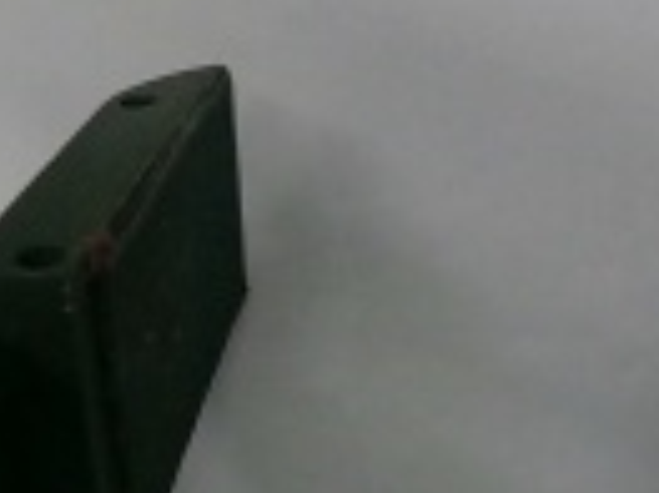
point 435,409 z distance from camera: 4.0 inches
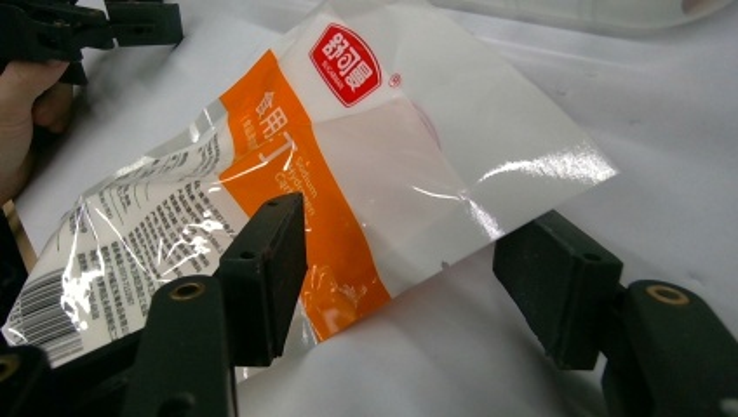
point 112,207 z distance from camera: 5.7 inches
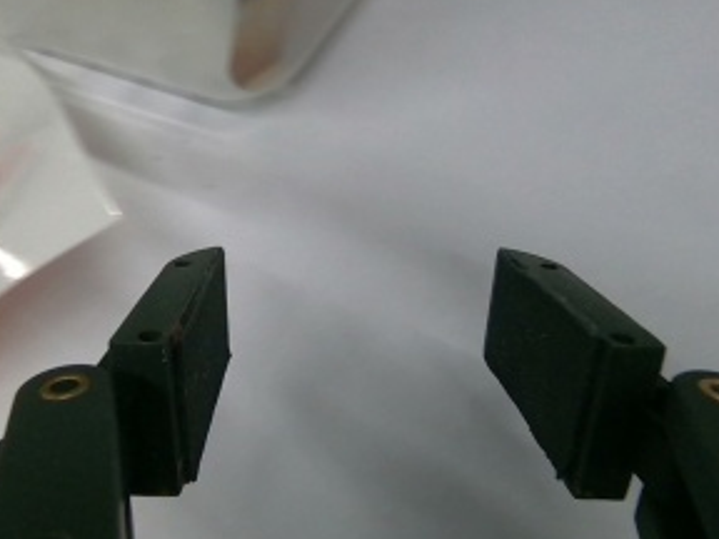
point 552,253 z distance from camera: 5.2 inches
